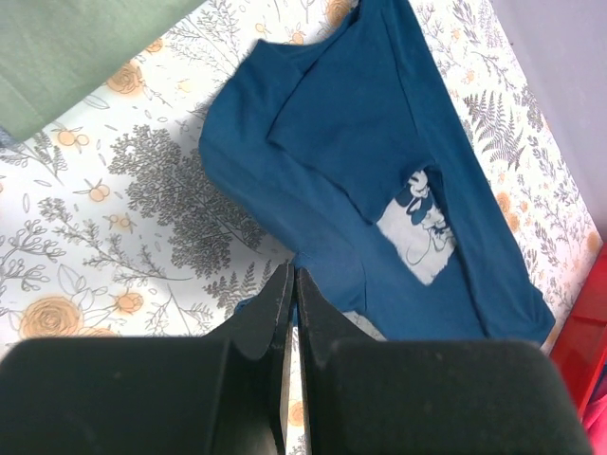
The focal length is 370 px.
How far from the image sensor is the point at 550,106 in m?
0.598

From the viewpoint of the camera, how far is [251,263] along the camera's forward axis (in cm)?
36.3

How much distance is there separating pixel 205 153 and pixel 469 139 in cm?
37.8

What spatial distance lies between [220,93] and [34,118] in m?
0.145

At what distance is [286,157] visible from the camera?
14.29 inches

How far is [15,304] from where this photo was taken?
273 millimetres

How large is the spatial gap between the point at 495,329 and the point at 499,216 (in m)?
0.165

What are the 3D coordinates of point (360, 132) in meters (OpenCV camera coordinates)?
(0.072, -0.110, 0.413)

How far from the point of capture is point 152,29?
0.287 m

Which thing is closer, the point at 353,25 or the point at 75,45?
the point at 75,45

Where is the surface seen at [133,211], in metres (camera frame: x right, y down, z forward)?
(-0.136, -0.016, 0.310)

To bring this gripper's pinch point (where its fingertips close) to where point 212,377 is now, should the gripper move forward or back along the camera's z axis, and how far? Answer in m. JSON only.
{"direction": "back", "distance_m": 0.117}

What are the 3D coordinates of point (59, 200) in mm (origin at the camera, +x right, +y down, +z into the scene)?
(-183, -24, 284)

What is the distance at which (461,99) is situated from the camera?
0.500m

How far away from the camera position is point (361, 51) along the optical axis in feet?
1.324

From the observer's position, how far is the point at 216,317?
348mm

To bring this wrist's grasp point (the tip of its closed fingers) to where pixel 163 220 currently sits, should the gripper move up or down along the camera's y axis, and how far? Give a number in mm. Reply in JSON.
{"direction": "up", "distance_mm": 27}

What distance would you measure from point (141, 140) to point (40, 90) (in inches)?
3.01

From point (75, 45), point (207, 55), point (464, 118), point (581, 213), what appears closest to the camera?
point (75, 45)

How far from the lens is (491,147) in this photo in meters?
0.535

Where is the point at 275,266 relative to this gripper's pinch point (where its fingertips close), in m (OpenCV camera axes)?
(-0.019, 0.018, 0.226)

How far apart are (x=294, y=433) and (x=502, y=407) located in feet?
1.356

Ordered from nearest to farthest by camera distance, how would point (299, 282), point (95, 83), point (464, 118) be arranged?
point (299, 282)
point (95, 83)
point (464, 118)

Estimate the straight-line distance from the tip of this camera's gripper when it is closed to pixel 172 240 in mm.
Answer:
207

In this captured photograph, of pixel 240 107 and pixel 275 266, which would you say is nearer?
pixel 240 107

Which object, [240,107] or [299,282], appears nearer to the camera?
[299,282]

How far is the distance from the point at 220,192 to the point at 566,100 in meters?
0.577
